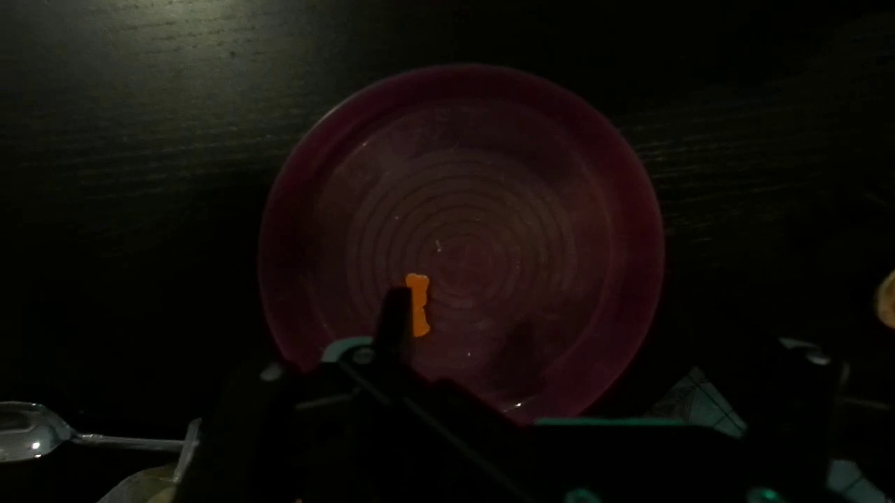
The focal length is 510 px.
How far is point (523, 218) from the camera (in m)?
0.25
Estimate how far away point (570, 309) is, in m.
0.26
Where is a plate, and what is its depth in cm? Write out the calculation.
Position in the image: (632, 209)
Opposite edges: (272, 187), (661, 280)
Size in pixels = √((661 - 272)² + (280 - 187)²) = 400 px
True size ≈ 18.0 cm
Depth = focal length · true size / size in pixels = 510 · 18.0 / 400 = 22.9 cm
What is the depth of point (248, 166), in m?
0.23
